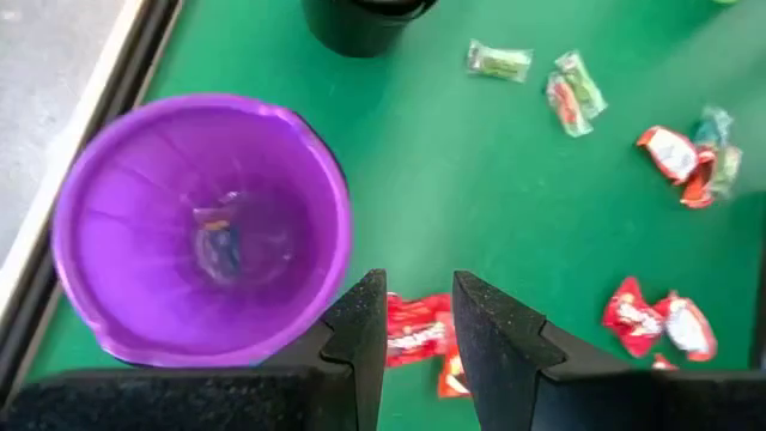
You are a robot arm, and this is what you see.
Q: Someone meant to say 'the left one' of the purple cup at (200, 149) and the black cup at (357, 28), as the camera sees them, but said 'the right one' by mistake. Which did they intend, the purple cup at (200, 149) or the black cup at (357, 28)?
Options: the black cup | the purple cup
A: the purple cup
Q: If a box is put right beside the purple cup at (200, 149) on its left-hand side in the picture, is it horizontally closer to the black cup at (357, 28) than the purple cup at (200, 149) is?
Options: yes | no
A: no
